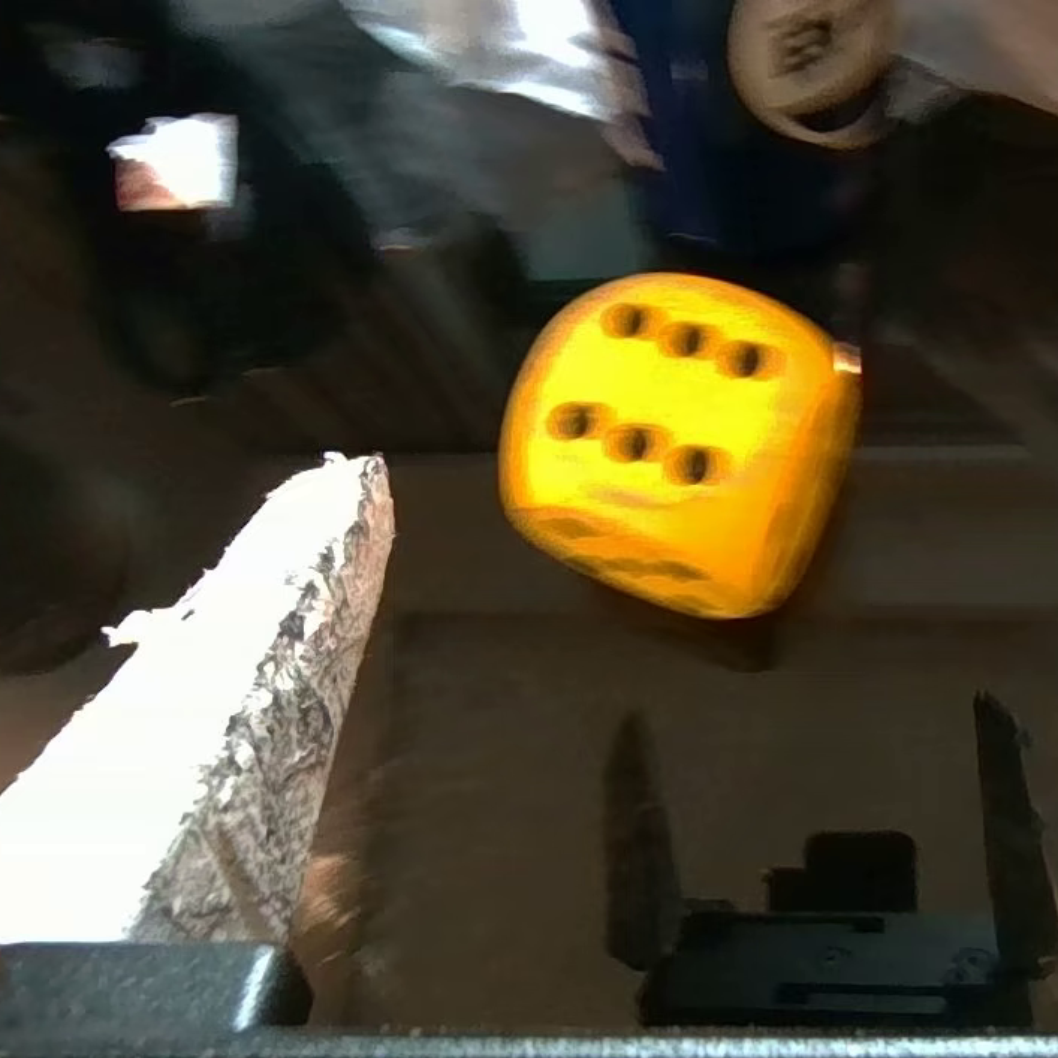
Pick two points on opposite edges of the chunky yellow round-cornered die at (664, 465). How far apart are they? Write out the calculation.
Actual size ≈ 6.0 cm
Opposite edges: (614, 588), (740, 286)
Apparent size = sqrt((740 - 614)^2 + (588 - 286)^2) = 327 px
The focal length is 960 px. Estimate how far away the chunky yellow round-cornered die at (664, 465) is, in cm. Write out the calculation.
Distance from the camera = focal length * actual size / apparent size = 960 * 6.0 / 327 = 17.6 cm
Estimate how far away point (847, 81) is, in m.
0.198
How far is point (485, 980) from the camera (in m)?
0.184
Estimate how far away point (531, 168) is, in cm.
25.8
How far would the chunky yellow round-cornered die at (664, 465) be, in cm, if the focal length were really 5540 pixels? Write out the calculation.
Distance from the camera = focal length * actual size / apparent size = 5540 * 6.0 / 327 = 101.7 cm
